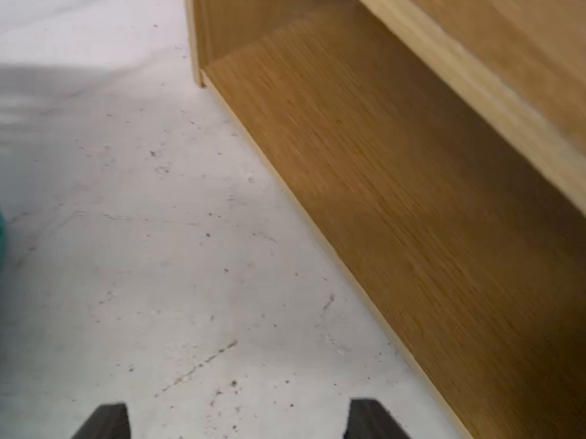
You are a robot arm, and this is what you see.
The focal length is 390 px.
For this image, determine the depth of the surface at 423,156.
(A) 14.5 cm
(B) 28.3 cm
(B)
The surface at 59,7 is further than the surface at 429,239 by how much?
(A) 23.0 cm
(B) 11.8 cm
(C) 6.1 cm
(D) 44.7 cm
(C)
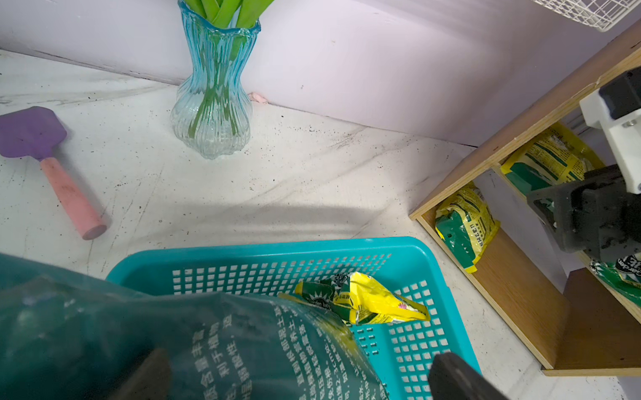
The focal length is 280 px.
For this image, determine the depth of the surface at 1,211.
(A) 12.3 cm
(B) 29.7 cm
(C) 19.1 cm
(B)
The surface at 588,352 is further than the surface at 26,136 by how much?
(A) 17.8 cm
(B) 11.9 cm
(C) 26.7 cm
(B)
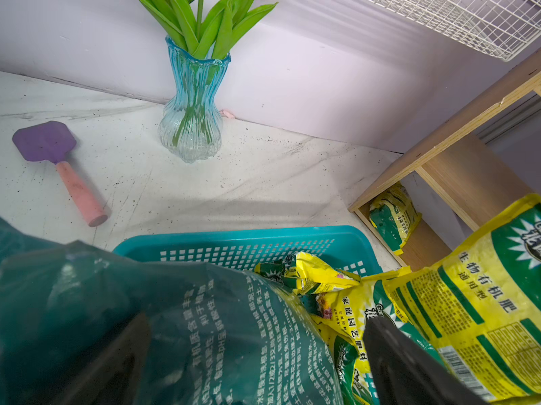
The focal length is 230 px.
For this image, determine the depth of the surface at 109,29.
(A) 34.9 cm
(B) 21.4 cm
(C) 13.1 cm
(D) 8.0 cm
(A)
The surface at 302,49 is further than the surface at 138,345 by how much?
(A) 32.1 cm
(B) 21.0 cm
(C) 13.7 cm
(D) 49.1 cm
(A)
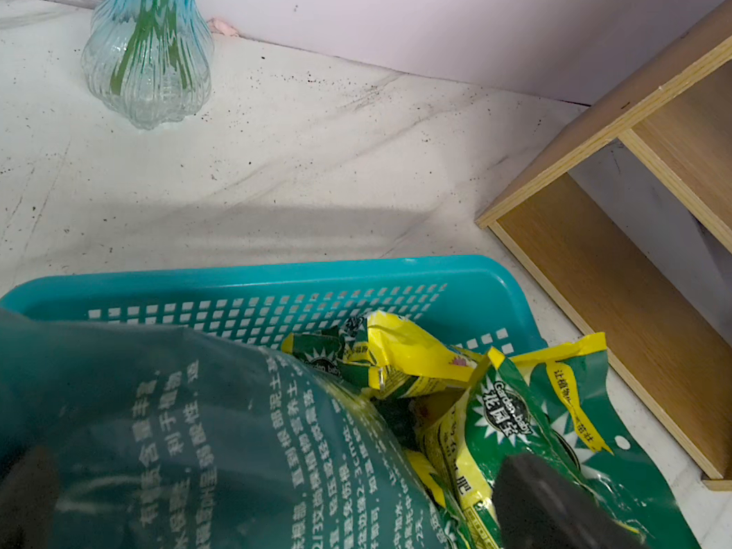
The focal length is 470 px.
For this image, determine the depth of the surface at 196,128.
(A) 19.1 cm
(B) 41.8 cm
(B)
